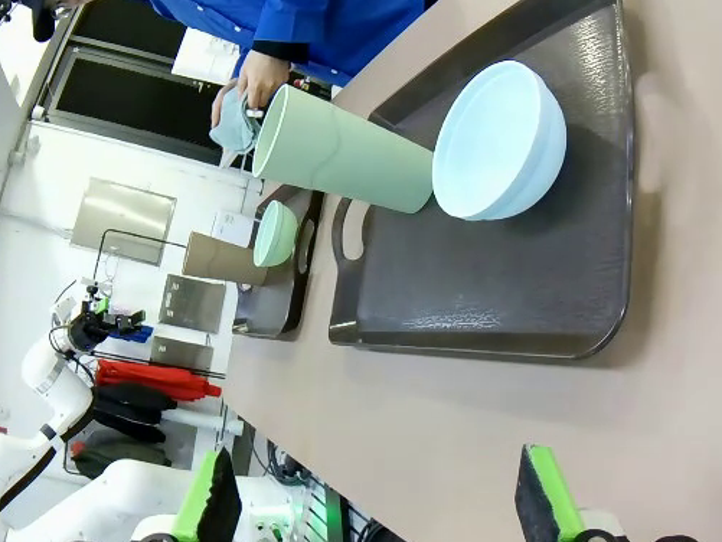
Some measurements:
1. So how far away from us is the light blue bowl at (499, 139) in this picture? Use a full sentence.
The light blue bowl at (499, 139) appears at a camera distance of 32.1 cm.
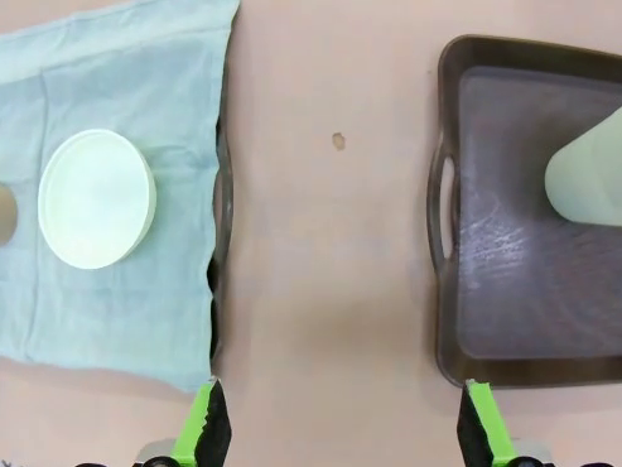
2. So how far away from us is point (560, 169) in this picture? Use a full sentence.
Point (560, 169) appears at a camera distance of 30.7 cm.
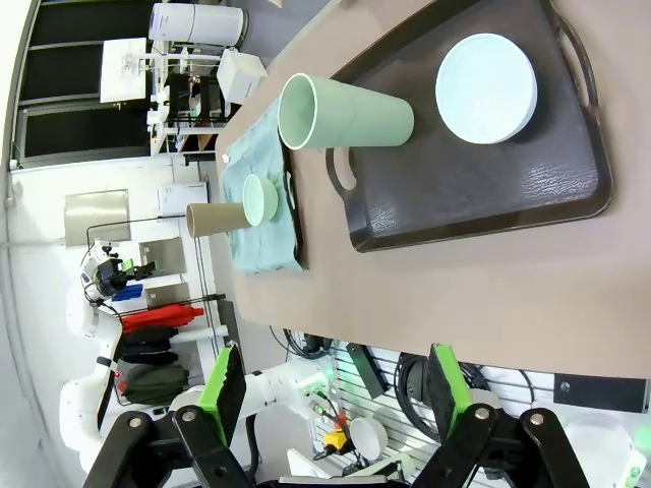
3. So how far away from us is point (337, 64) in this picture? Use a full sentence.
Point (337, 64) appears at a camera distance of 57.7 cm.
